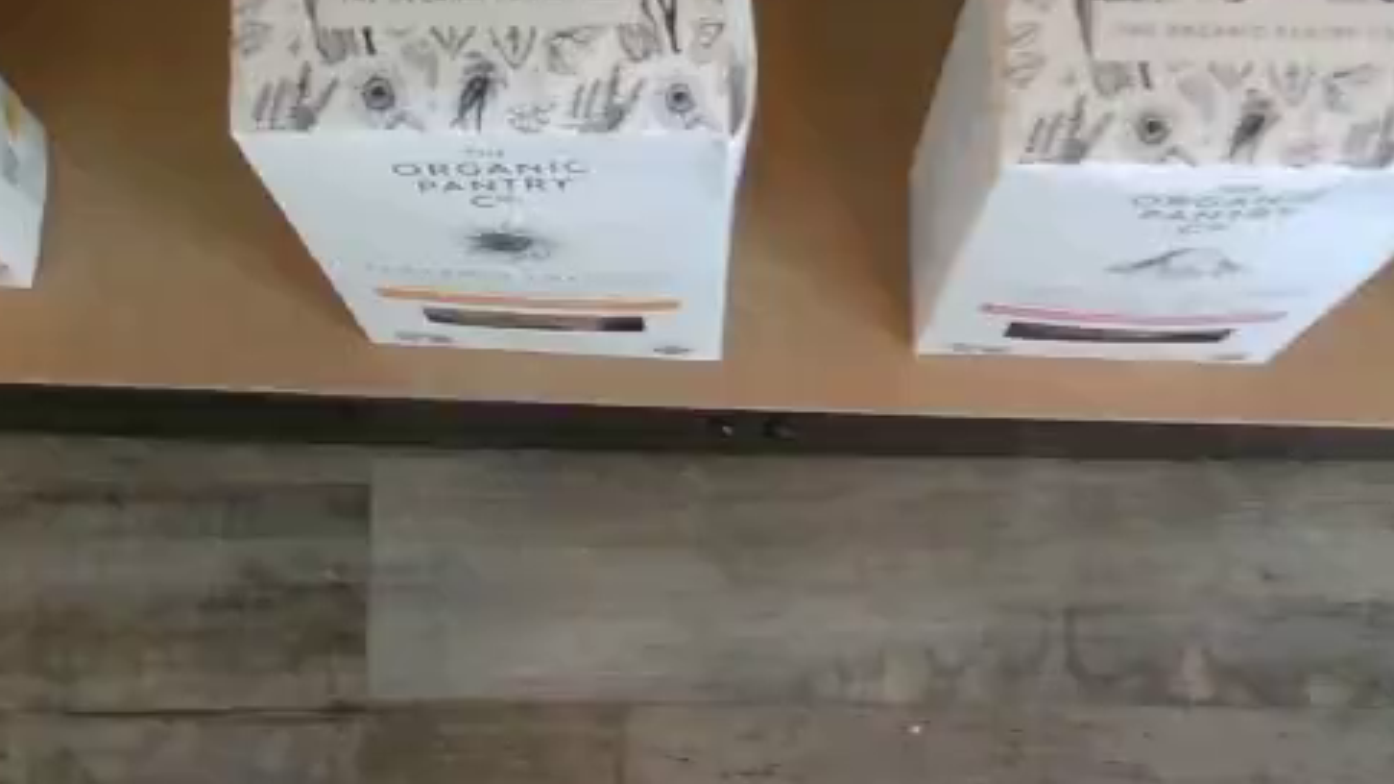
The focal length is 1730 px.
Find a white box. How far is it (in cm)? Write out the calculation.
Location: (493, 105)
Edges: (237, 135), (747, 135)
Size in the image = 747 - 237 = 510 px
Real size ≈ 12.1 cm
Depth = focal length · real size / size in the image = 1730 · 12.1 / 510 = 41.0 cm
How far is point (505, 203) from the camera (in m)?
0.451
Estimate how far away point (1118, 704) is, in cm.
65.0
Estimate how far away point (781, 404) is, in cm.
59.3
